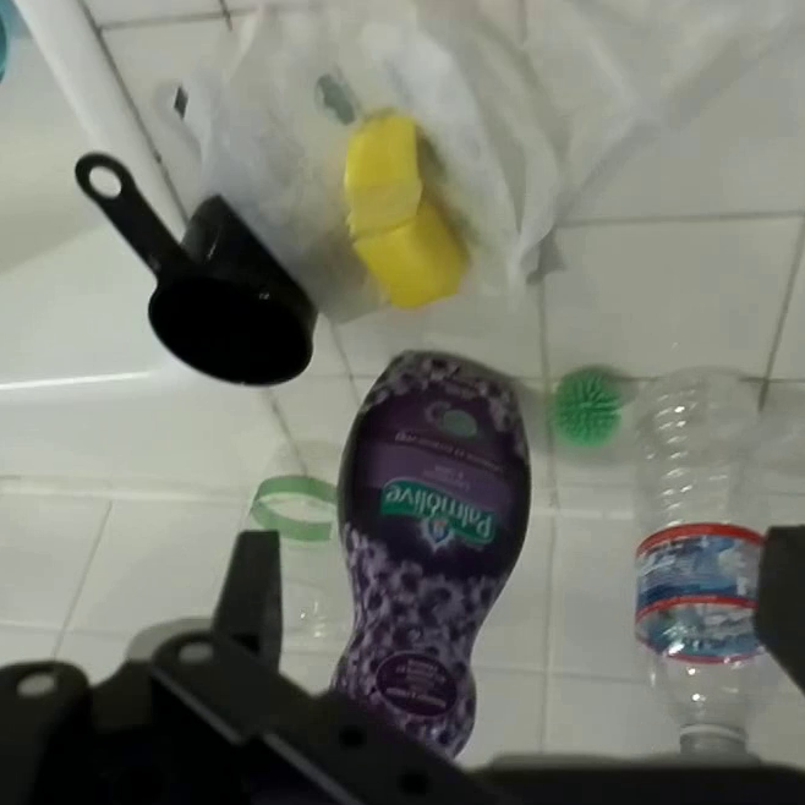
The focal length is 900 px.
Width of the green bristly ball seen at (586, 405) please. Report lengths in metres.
0.038 metres

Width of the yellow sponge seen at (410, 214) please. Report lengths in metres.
0.039 metres

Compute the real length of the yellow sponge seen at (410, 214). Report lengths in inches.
3.3 inches

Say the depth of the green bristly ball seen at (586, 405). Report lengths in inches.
18.2 inches

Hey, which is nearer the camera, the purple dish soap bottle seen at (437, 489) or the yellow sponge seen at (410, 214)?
The yellow sponge

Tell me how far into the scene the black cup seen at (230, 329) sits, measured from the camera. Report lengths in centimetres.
41.8 centimetres

